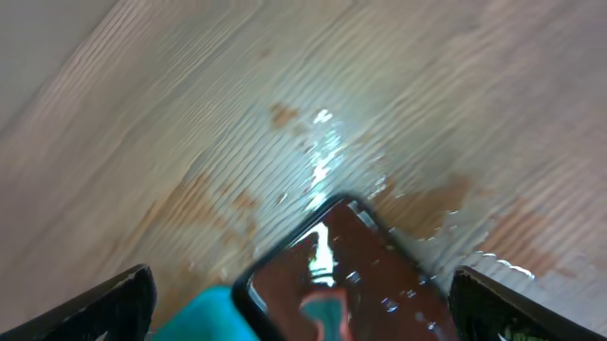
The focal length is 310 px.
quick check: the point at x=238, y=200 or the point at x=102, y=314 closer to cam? point at x=102, y=314
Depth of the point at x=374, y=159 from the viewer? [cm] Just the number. 36.2
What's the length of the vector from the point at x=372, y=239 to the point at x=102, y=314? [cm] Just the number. 31.4
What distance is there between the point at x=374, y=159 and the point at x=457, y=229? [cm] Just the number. 12.0
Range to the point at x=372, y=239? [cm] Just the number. 35.4
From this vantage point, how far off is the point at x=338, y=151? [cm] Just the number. 37.0
